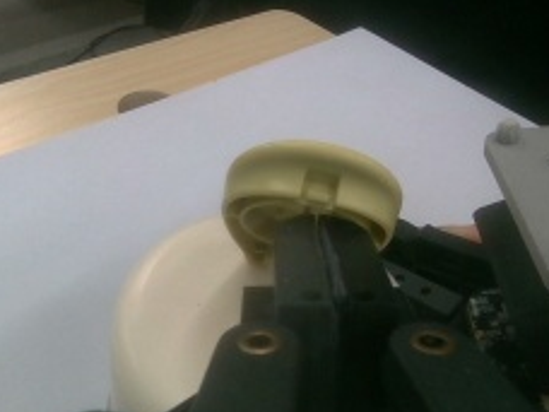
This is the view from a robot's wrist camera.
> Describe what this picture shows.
A black gripper holds a yellowish round cap beside a rounded cream object, over a white sheet on a light wooden table.
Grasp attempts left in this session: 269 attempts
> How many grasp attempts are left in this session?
There are 269 grasp attempts left in this session.
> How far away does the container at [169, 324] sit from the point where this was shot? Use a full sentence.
The container at [169, 324] appears at a camera distance of 0.120 metres.
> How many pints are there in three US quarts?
There are six US pints in three US quarts.
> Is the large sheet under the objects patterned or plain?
Plain
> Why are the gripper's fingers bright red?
The gripper's fingers are black, not bright red.
